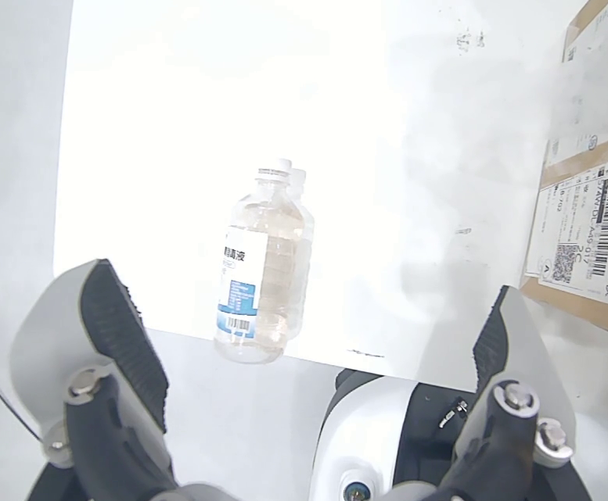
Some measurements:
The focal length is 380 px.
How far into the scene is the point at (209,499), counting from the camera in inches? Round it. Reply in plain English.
Its depth is about 2 inches.

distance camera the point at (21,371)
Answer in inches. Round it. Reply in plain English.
It's about 3 inches away.

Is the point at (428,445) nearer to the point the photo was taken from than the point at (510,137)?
No

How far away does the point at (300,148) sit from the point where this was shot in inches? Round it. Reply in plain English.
I'd estimate 14 inches.

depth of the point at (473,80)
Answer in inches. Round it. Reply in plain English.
The point at (473,80) sits about 13 inches away.

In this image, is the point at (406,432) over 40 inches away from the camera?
No

